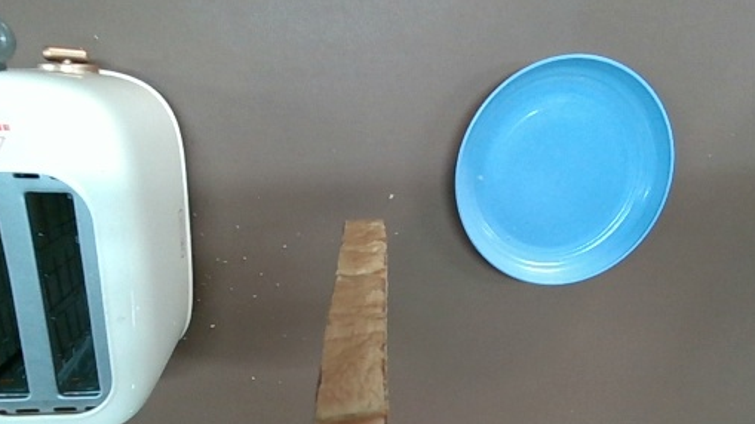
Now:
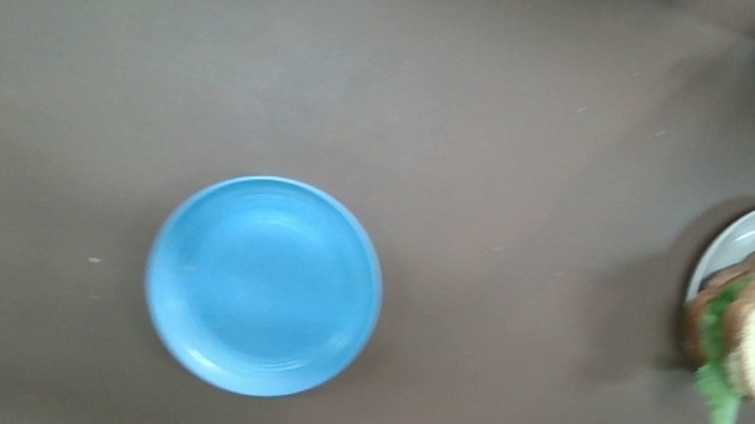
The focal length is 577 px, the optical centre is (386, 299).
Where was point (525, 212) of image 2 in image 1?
out of view
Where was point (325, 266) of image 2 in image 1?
[610, 135]
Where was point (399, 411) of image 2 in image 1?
[695, 262]
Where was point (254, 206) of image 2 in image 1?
[534, 94]
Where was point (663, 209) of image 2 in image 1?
out of view
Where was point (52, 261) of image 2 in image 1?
[354, 209]
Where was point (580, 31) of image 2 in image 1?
out of view
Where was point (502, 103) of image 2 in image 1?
out of view
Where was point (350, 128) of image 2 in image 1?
out of view
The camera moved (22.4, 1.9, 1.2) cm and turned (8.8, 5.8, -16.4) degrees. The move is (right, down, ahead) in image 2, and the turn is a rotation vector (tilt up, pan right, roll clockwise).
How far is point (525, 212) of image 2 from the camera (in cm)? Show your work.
In image 1: out of view, so can't triangulate
Depth by eye ≈ 55.0 cm
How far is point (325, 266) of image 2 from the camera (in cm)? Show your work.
In image 1: (610, 135)
Lens distortion: small
With the camera's turn undone = (610, 135) rotated by (-8.8, -5.8, 16.4) degrees = (564, 288)
Shift in x = 564 - 325 = 239 px
Pixels from centre = 564 - 386 = 178 px
Depth = (focal length * move right - pixels from centre * move ahead) / shift = (577 * 22.4 - 178 * 1.2) / 239 = (12924.8 - 213.6) / 239 = 12711.2 / 239 = 53.2 cm
